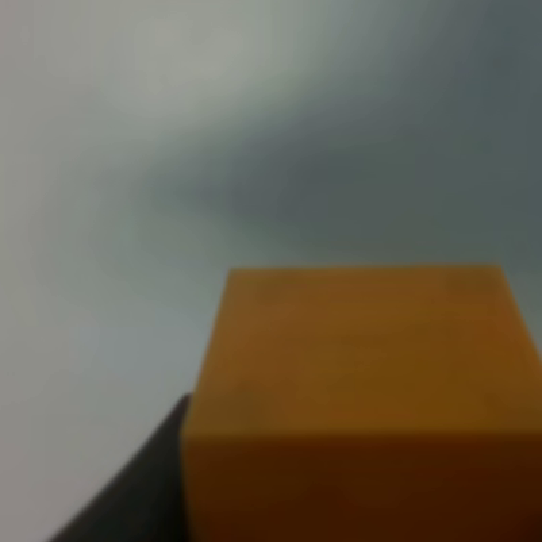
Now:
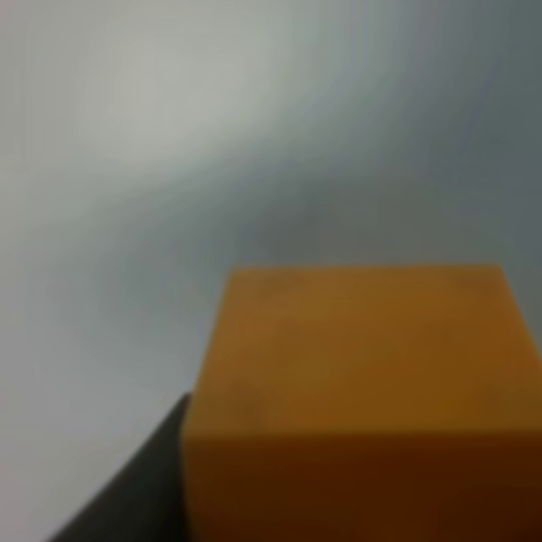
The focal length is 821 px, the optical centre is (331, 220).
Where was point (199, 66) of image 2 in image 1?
[129, 65]
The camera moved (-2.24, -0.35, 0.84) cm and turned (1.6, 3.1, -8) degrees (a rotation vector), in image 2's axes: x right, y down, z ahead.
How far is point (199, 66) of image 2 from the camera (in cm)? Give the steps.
Same point in image 1: (129, 65)
Lens distortion: small
Corrected for the turn = (129, 65) rotated by (-1.6, -3.1, 8) degrees = (105, 57)
Shift in x = 105 − 199 = -94 px
Pixels from centre = 105 − 331 = -226 px
Depth = (focal length × move right − pixels from centre × move ahead) / shift = (821 × (-2.24) − (-226) × 0.84) / (-94) = (-1839.04 − (-189.84)) / (-94) = -1649.2 / (-94) = 17.5 cm
